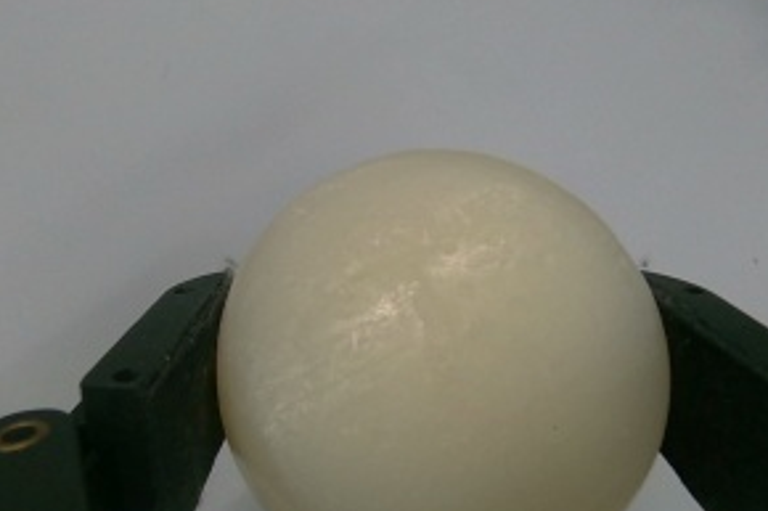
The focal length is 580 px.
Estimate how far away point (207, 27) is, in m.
0.231
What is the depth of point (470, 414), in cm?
7.1
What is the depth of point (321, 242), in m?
0.080
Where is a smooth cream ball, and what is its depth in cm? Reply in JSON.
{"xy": [443, 353], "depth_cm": 7.3}
